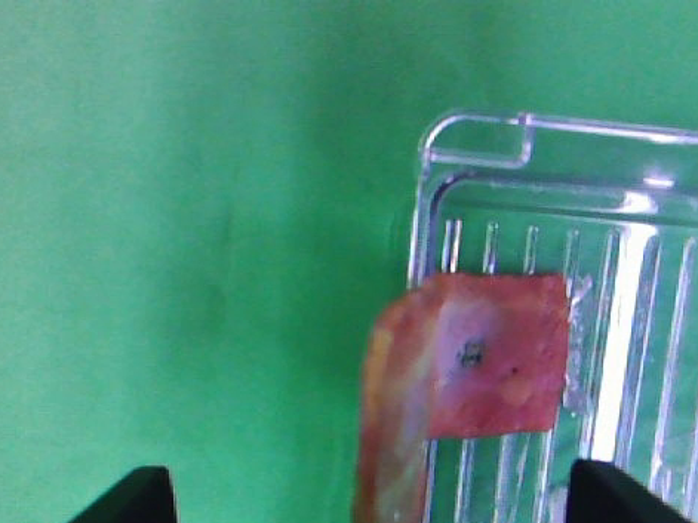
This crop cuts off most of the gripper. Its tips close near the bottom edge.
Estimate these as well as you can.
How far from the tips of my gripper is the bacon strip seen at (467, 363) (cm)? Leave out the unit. 8.0
